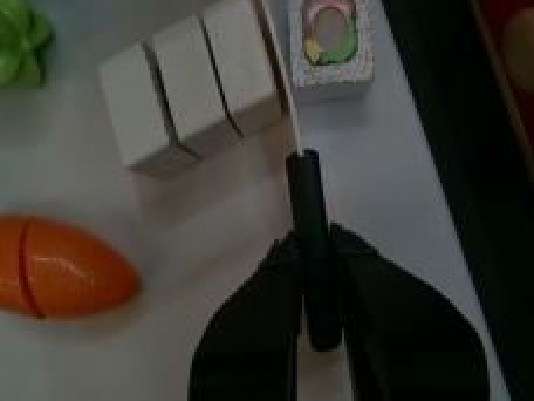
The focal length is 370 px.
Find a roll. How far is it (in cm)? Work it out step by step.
Position in the image: (188, 90)
Edge pixels: (167, 96), (216, 81)
Size in pixels = √((216 − 167)² + (96 − 81)²) = 51 px
Actual size ≈ 2.2 cm
Distance from the camera = focal length × actual size ÷ size in pixels = 370 × 2.2 ÷ 51 = 16.0 cm
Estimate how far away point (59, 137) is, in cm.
21.6
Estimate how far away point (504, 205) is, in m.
0.199
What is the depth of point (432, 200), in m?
0.197
